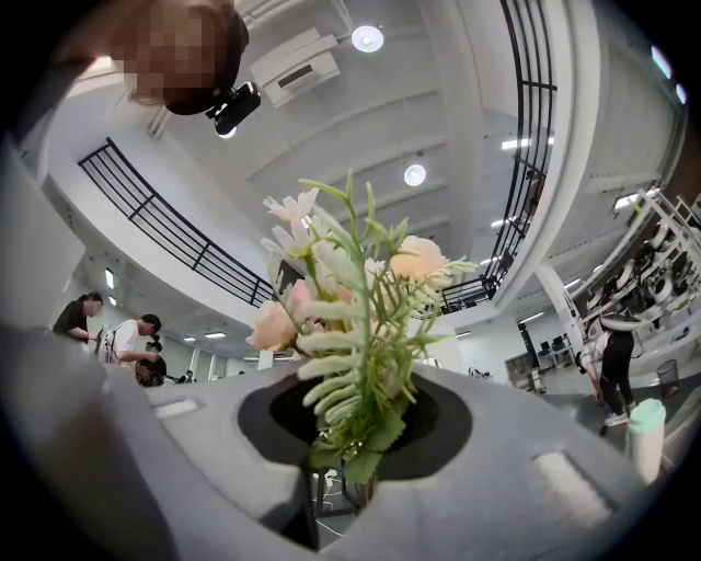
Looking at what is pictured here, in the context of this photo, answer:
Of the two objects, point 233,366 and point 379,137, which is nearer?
point 379,137

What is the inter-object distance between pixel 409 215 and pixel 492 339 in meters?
5.309

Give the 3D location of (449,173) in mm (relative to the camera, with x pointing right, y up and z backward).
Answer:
(3158, 3404, -4554)

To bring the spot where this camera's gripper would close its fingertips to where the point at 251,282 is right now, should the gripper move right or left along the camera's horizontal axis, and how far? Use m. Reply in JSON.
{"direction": "left", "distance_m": 2.609}

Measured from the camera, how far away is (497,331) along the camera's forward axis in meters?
4.411

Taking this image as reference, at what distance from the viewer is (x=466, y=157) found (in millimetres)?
3507

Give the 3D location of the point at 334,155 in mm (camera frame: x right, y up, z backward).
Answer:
(-560, 3449, -4098)

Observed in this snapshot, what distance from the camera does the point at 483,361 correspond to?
4.243 metres

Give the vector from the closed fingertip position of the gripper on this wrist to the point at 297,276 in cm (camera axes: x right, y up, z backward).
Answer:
(-217.2, 3.8, -605.8)

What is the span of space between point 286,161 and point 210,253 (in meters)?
3.225

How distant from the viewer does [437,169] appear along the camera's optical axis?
4541mm

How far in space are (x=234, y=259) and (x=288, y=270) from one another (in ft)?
7.639

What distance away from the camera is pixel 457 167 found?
13.253 ft

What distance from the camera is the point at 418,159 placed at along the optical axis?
4296mm

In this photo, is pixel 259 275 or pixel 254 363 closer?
pixel 259 275

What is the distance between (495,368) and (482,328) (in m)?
1.420

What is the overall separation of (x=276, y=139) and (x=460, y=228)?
6703 mm

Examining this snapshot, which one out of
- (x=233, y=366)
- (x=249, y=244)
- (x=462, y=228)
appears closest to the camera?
(x=249, y=244)

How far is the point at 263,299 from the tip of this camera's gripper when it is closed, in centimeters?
484.6

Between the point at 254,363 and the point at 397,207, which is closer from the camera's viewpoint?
the point at 397,207

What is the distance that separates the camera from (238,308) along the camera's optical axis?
10.699 ft

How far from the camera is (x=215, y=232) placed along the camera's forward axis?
130.04 inches

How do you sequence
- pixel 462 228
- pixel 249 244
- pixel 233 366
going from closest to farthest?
pixel 249 244, pixel 462 228, pixel 233 366

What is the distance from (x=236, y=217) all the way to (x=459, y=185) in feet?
22.608

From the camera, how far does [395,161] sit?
437.0 cm

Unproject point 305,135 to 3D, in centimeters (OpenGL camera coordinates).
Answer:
(-128.3, 367.5, -346.9)

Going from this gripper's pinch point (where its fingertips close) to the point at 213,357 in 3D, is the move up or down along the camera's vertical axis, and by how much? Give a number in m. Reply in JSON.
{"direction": "down", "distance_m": 4.088}
